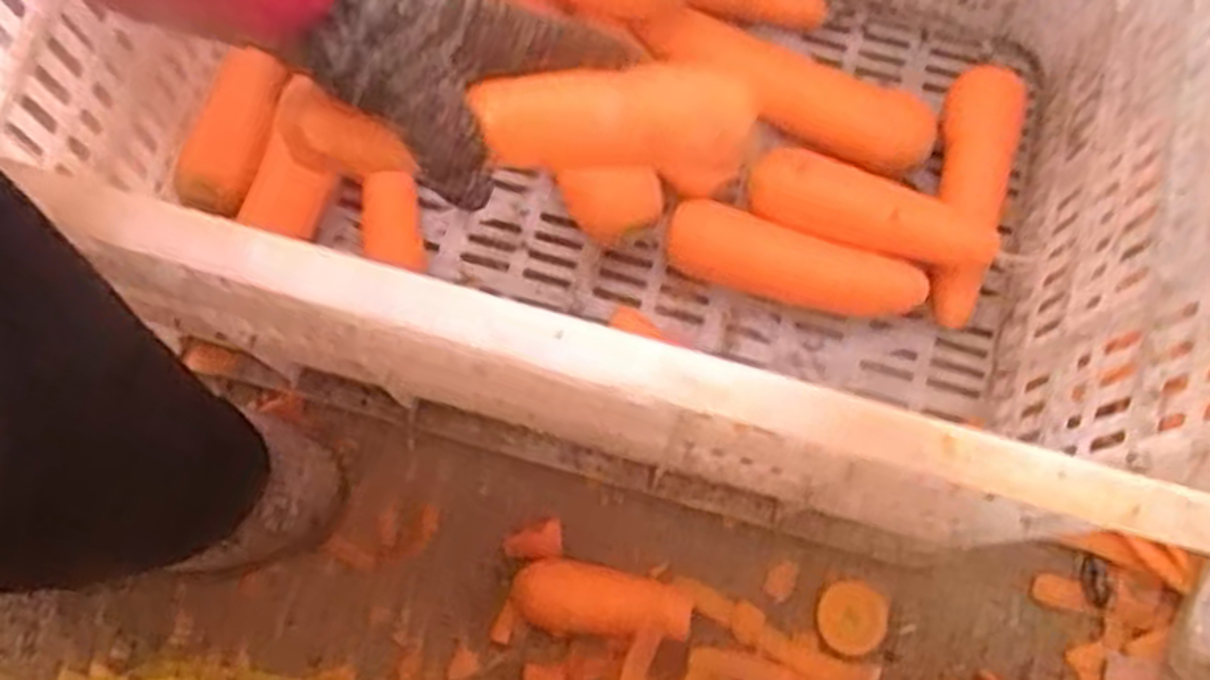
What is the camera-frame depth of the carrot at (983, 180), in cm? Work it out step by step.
Edges: (993, 65), (944, 325)
Physical span parallel to the image plane: about 15.1 cm
Apparent span = sqrt((993 - 944)^2 + (325 - 65)^2) = 265 px
Focal length: about 1020 px
Distance from the camera = focal length * physical span / apparent span = 1020 * 15.1 / 265 = 58.1 cm
